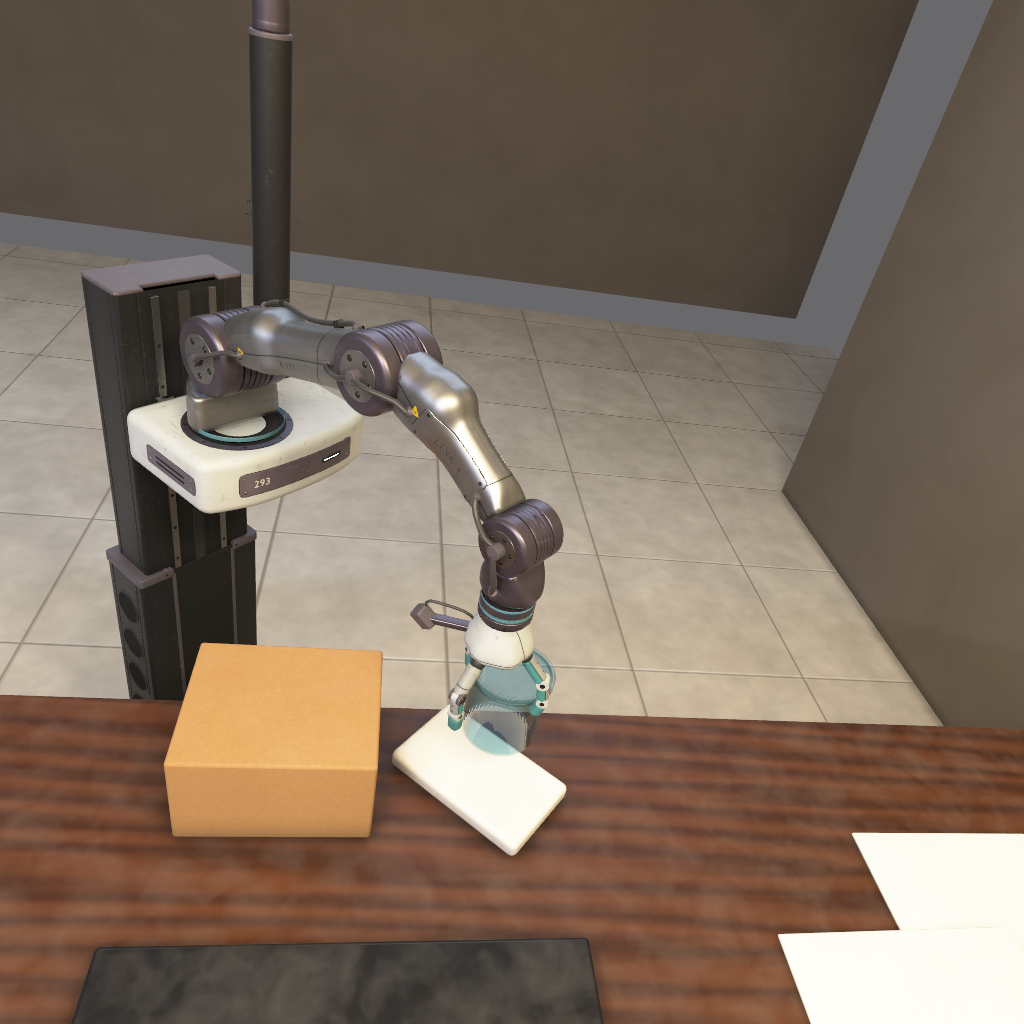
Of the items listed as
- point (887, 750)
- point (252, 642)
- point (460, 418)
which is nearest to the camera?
point (460, 418)

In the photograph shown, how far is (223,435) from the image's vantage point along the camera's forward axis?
103.0 centimetres

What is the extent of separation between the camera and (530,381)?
4.214m

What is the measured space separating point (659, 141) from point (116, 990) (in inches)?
213.48

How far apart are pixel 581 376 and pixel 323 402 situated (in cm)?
335.6

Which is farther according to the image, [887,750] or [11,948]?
[887,750]

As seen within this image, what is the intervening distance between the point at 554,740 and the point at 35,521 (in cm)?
228.2

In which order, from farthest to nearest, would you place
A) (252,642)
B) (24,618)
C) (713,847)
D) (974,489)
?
(974,489) → (24,618) → (252,642) → (713,847)

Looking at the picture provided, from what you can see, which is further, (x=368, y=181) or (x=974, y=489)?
(x=368, y=181)

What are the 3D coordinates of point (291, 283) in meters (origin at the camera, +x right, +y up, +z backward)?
(-1.355, 1.404, -4.806)

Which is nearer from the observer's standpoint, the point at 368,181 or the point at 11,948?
the point at 11,948

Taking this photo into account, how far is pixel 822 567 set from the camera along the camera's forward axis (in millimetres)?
3201

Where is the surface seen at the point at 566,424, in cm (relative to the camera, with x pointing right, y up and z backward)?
(27.0, 43.3, -386.8)

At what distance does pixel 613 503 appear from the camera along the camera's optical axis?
3.336m

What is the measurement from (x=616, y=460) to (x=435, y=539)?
1.121 m

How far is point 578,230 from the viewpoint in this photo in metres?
5.407

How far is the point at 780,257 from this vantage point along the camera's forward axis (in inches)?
223.08

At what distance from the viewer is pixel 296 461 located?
1.053 meters

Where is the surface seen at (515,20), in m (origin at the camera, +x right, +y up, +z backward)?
(0.021, 2.927, -4.658)

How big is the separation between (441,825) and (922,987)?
1.872 ft

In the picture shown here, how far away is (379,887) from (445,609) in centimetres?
174.0

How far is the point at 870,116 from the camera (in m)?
5.173

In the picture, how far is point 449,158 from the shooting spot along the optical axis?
5.058 meters
